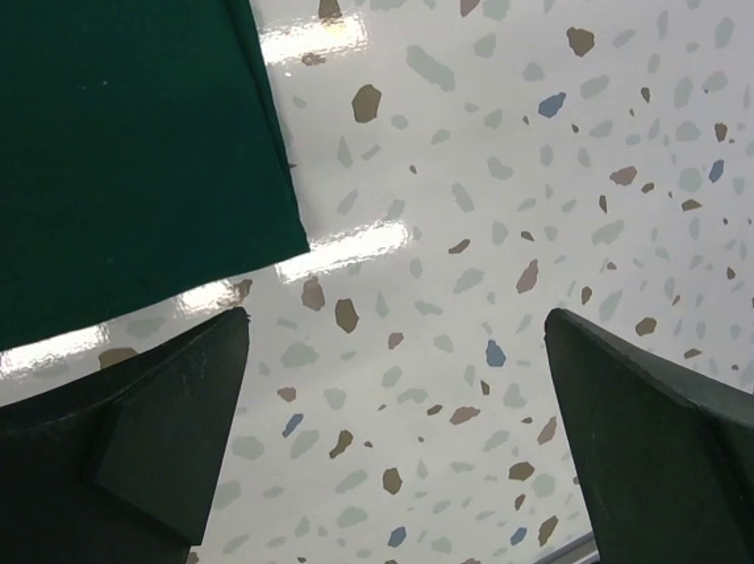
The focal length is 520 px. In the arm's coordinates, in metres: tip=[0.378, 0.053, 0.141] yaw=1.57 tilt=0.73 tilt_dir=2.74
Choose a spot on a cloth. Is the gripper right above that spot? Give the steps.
Cloth: pixel (132, 180)
Going straight down, the gripper lands at: (315, 245)
Gap right in the image ≈ -0.082 m
Gap up in the image ≈ 0.036 m
Image right, in the arm's axes = (cos(yaw), sin(yaw)) = (cos(1.57), sin(1.57)) = (0.001, 1.000)
Image up, in the arm's axes = (-sin(yaw), cos(yaw)) = (-1.000, 0.001)
Move = gap right · image right + gap up · image up = -0.082 · (0.001, 1.000) + 0.036 · (-1.000, 0.001) = (-0.036, -0.082) m
Goal = tip + move = (0.378, 0.053) + (-0.036, -0.082) = (0.342, -0.029) m
Length of the move = √((-0.036)² + (-0.082)²) = 0.090 m
Lined up (within 0.02 m)? 0.090 ≥ 0.02, so no
